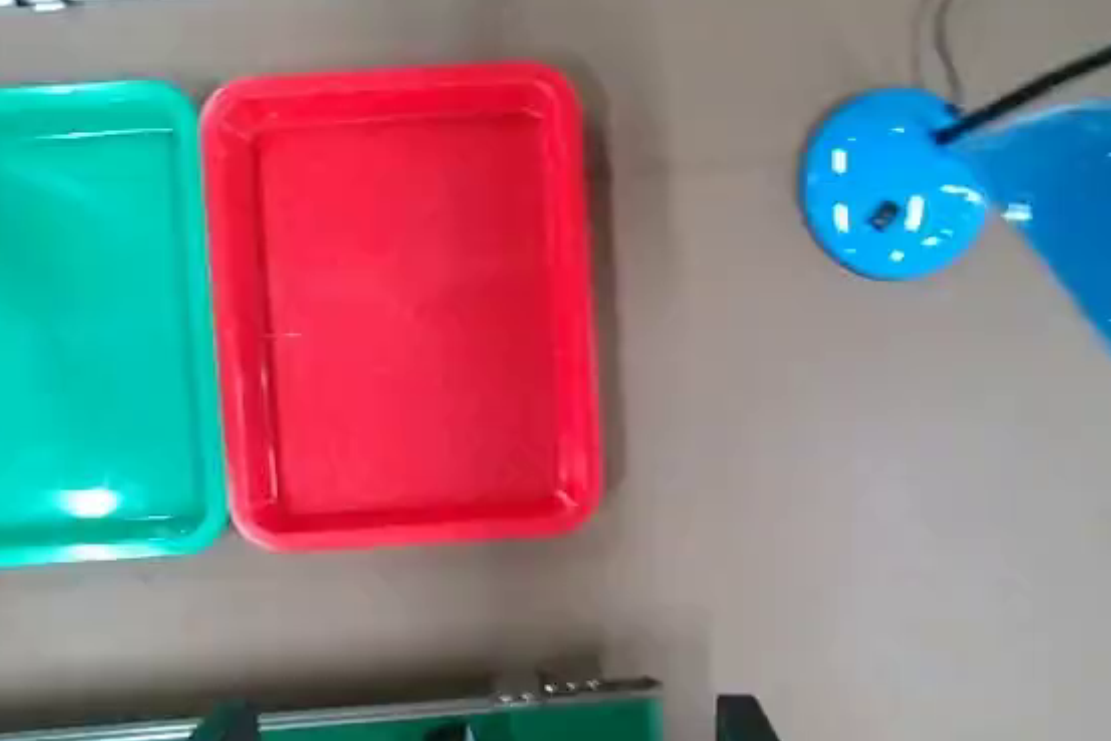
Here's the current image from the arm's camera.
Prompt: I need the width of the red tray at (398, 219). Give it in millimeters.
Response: about 260 mm

